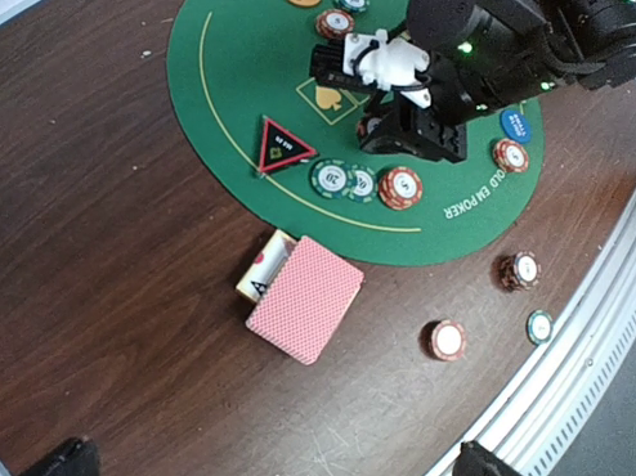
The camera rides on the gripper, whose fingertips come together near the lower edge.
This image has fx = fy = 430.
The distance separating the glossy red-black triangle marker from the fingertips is 35.3cm.
